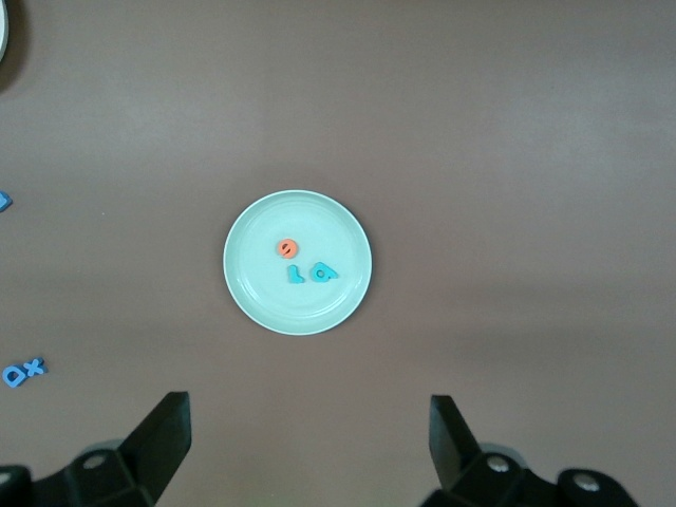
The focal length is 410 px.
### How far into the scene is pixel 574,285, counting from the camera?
approximately 0.567 m

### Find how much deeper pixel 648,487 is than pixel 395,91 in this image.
approximately 0.080 m

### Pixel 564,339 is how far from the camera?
approximately 0.579 m

